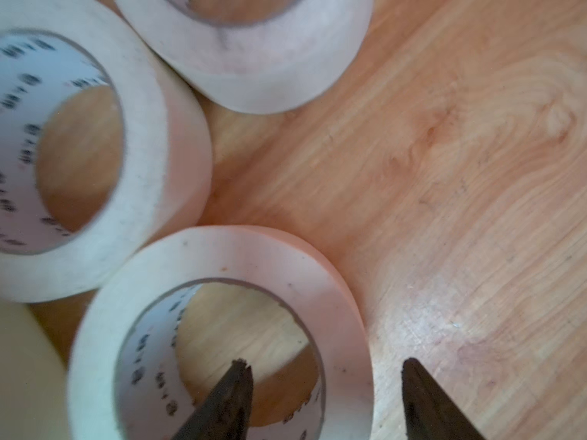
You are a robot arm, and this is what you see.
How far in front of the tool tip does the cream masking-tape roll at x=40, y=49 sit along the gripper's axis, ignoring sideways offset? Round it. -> Roughly 0.07 metres.
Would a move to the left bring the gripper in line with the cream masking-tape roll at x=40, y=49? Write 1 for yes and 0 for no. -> 1
